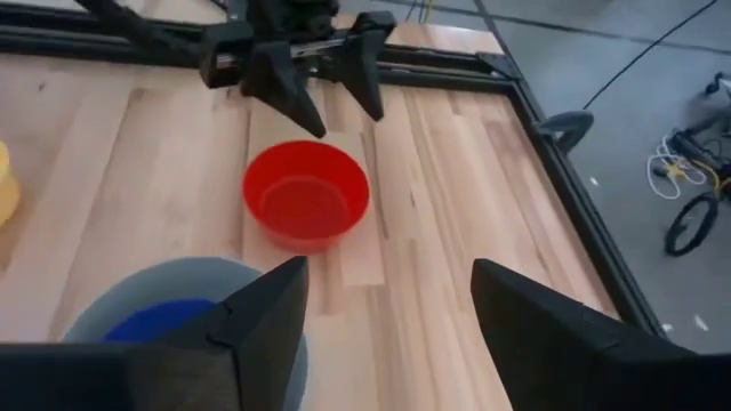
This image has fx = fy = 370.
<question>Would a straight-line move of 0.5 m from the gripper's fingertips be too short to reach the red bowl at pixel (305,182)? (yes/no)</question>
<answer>No</answer>
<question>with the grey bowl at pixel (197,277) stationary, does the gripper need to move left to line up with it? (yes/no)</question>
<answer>Yes</answer>
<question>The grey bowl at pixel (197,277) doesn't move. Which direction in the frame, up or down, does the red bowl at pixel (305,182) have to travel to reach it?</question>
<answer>Down</answer>
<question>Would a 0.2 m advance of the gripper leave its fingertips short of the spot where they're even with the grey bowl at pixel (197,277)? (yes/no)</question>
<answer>No</answer>
